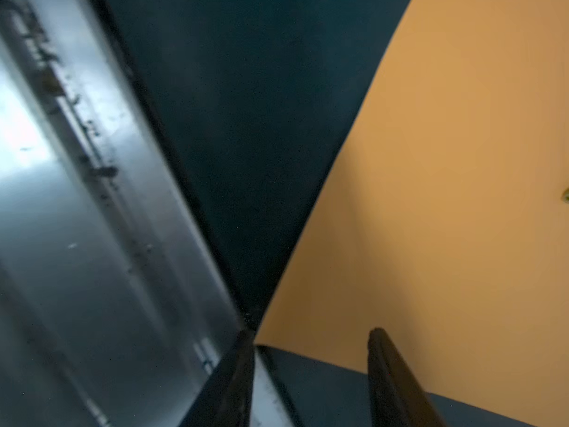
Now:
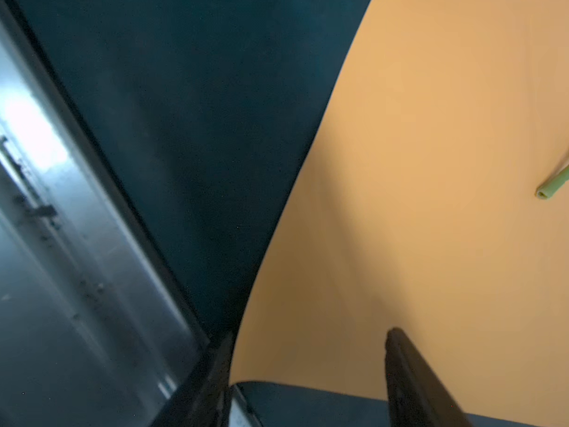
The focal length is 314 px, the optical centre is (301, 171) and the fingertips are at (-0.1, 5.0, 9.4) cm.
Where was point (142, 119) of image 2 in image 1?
[199, 92]
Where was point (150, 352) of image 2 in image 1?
[191, 312]
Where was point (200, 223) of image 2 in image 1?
[244, 195]
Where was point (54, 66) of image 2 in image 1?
[124, 37]
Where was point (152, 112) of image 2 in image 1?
[208, 87]
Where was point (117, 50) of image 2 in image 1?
[181, 26]
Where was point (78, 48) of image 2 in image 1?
[148, 22]
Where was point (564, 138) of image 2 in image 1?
out of view
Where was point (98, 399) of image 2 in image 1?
[144, 350]
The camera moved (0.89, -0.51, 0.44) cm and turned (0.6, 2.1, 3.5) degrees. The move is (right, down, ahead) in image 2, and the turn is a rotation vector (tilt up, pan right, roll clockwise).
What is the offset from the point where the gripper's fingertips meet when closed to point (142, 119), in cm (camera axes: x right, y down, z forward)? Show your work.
In image 1: (199, 92)
Lens distortion: small
Without the rotation = (199, 92) rotated by (-0.6, -2.1, -3.5) degrees = (182, 101)
Shift in x = 182 - 142 = 40 px
Pixels from centre = 182 - 301 = -119 px
Depth = (focal length · move right - pixels from centre · move ahead) / shift = (314 · 0.89 - (-119) · 0.44) / 40 = (279.46 - (-52.36)) / 40 = 331.82 / 40 = 8.3 cm
Right of the camera = (x - centre x) · depth / focal length = (142 - 301) · 8.3 / 314 = -4.2 cm
Down from the camera = (y - centre y) · depth / focal length = (119 - 171) · 8.3 / 314 = -1.4 cm
Offset = (right, down, depth) - fingertips = (-4.2, -1.4, 8.3) - (-0.1, 5.0, 9.4) = (-4.1, -6.4, -1.1) cm
Between the fingers? no
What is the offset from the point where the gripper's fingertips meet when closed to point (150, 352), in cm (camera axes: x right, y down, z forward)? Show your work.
In image 1: (191, 312)
Lens distortion: small
Without the rotation = (191, 312) rotated by (-0.6, -2.1, -3.5) degrees = (186, 325)
Shift in x = 186 - 150 = 36 px
Pixels from centre = 186 - 301 = -115 px
Depth = (focal length · move right - pixels from centre · move ahead) / shift = (314 · 0.89 - (-115) · 0.44) / 36 = (279.46 - (-50.6)) / 36 = 330.06 / 36 = 9.2 cm
Right of the camera ≈ -4.4 cm
Down from the camera ≈ 5.0 cm
Offset = (right, down, depth) - fingertips = (-4.4, 5.0, 9.2) - (-0.1, 5.0, 9.4) = (-4.3, 0.0, -0.2) cm
Between the fingers? maybe
